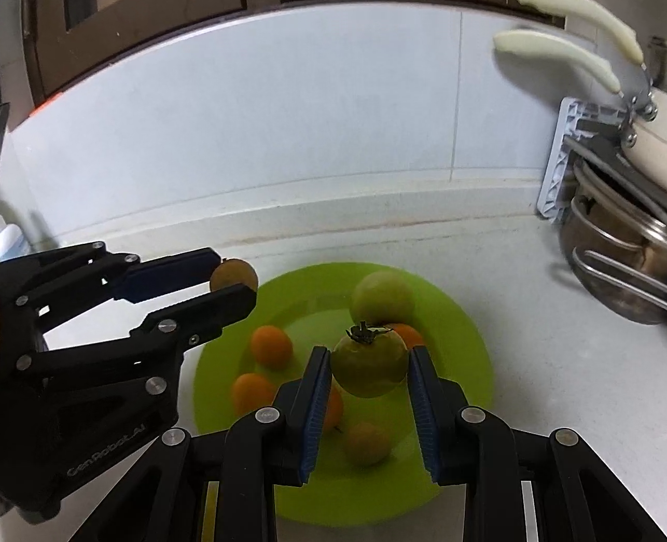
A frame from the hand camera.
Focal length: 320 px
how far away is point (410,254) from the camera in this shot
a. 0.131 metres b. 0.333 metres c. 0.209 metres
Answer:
b
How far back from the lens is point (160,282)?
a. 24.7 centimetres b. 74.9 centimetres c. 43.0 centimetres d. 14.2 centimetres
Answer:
d
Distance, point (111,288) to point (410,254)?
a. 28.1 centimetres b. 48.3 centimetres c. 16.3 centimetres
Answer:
a
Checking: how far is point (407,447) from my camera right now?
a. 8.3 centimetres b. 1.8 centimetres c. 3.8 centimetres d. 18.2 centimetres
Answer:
d
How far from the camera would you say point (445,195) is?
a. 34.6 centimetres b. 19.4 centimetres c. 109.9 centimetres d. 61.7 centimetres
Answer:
a
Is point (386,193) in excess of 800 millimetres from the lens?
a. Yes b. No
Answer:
b
